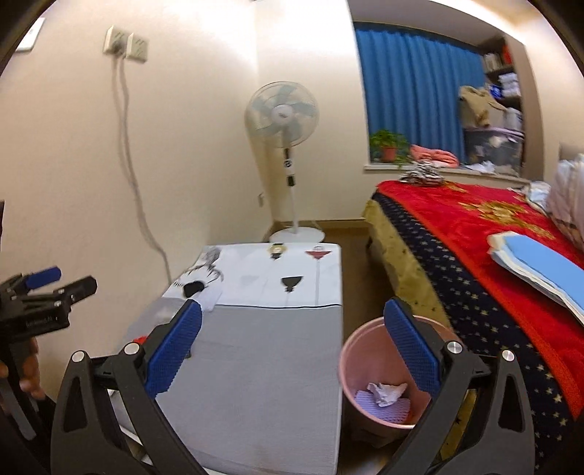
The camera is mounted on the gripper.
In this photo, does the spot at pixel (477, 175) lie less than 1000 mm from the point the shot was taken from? no
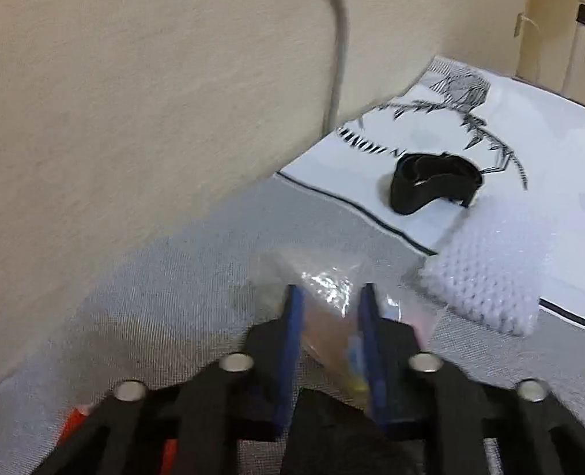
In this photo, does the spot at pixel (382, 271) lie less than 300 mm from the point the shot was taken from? yes
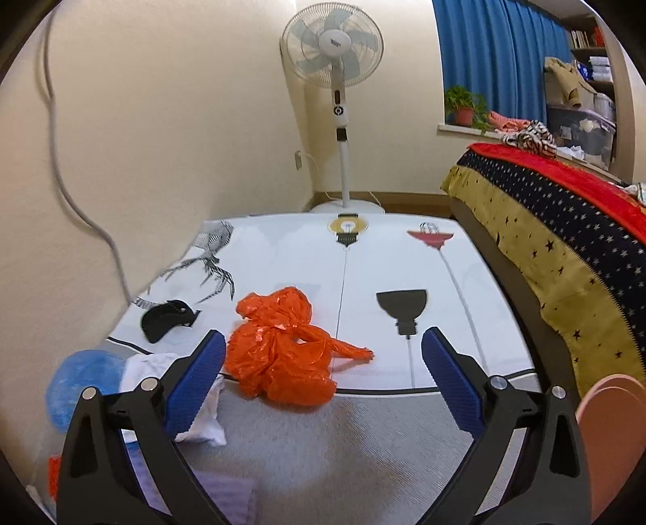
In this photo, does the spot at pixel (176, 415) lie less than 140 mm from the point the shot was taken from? yes
